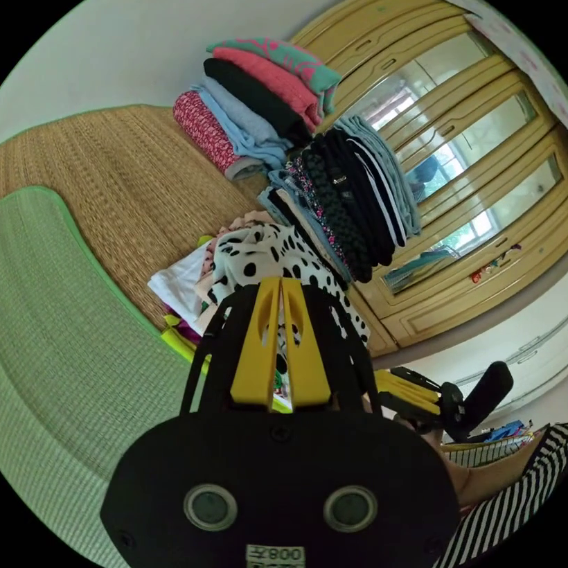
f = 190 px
At what distance from the camera does the surface at <333, 381> appear (inches)? Roughly is fine. The depth is 3 inches.
depth from camera for the surface at <114, 203>
I need it in inches. Roughly is fine. The surface at <114, 203> sits about 9 inches away.
How far is the surface at <306, 182> from where the picture was taken (inches)? Roughly is fine. Approximately 17 inches.
What's the extra depth of the surface at <390, 198> beyond the surface at <125, 364> (inches)? Roughly is fine. The surface at <390, 198> is 10 inches farther back.
Which is farther out, the surface at <125, 240> or the surface at <211, 124>? The surface at <211, 124>, I'd say.
